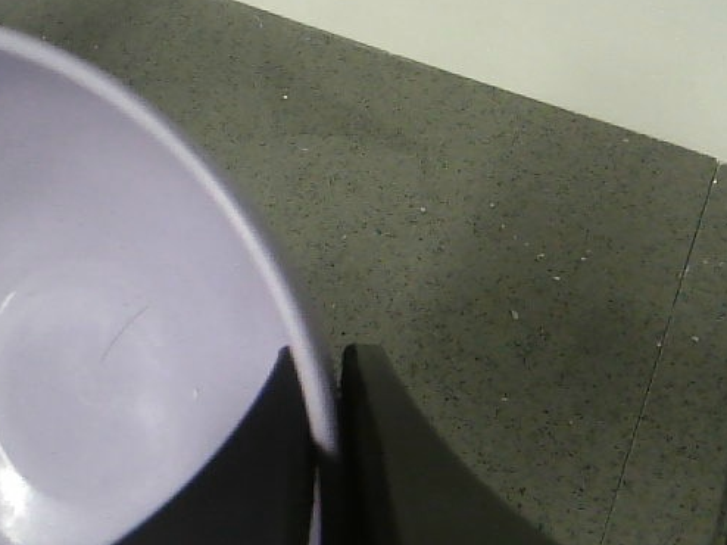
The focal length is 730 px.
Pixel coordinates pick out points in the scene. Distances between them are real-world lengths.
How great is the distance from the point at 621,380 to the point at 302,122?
312 mm

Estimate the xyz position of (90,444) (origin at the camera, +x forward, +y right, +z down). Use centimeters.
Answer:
(16.1, -5.9, 3.7)

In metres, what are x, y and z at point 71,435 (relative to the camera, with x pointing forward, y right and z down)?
(0.162, -0.064, 0.035)

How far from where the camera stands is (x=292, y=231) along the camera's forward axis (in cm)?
55.0

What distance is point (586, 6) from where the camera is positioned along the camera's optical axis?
0.524 meters

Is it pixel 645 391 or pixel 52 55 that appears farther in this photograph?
pixel 645 391

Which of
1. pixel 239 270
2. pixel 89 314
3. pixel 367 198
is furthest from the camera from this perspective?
pixel 367 198

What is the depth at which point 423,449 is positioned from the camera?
8.7 cm

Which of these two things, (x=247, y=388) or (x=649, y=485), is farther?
(x=649, y=485)

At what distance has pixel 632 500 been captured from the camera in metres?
0.453

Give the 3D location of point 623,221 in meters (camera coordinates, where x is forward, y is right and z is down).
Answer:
(0.552, 0.192, -0.038)

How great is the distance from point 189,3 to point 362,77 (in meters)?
0.197

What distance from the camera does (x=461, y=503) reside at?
0.251 feet

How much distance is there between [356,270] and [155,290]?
381mm

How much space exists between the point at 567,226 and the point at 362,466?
0.491 m

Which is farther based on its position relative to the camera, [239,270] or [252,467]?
[239,270]

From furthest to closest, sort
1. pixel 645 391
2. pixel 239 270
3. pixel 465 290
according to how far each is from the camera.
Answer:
pixel 465 290 → pixel 645 391 → pixel 239 270

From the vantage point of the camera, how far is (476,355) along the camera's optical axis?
19.65 inches

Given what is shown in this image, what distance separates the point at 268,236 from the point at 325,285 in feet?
1.370

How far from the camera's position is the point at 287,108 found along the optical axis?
61.2 cm

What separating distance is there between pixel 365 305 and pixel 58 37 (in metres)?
0.403

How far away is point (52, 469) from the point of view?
16.3cm

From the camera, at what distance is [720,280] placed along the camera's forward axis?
530 millimetres
